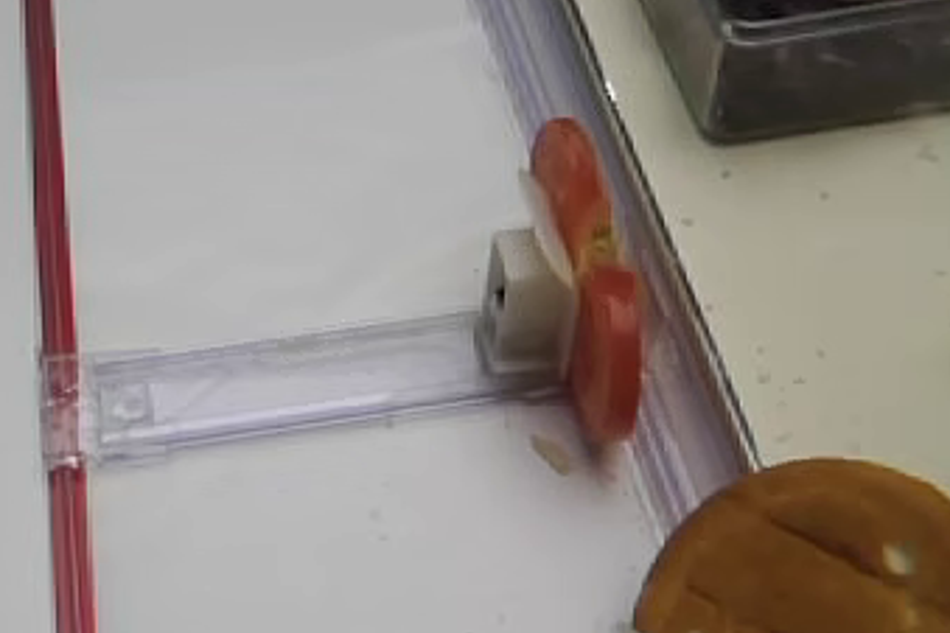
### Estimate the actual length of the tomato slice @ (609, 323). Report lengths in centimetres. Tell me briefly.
The overall length of the tomato slice @ (609, 323) works out to 4.7 cm.

